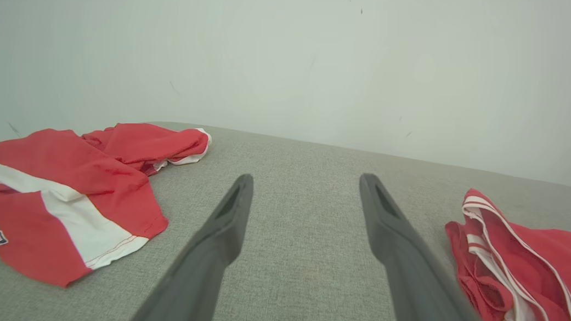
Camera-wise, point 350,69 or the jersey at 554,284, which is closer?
The jersey at 554,284 is the nearer one.

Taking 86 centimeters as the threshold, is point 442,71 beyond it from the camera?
nope

